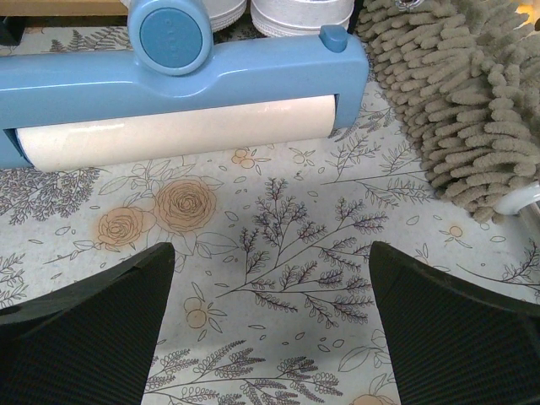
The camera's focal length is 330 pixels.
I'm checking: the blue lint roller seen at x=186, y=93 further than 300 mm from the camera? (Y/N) N
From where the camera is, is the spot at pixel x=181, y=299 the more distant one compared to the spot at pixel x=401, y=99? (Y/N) N
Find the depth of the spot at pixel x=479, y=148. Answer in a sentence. It's roughly 195 mm from the lens.
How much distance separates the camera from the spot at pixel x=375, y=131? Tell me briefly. Roughly 249 mm.
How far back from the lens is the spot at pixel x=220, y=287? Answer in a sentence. The spot at pixel x=220, y=287 sits about 186 mm away.
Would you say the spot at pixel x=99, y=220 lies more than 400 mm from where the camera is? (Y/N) N
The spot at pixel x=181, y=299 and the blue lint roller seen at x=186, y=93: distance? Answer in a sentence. It comes to 114 mm.
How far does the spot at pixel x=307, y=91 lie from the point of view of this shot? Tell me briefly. Around 197 mm.
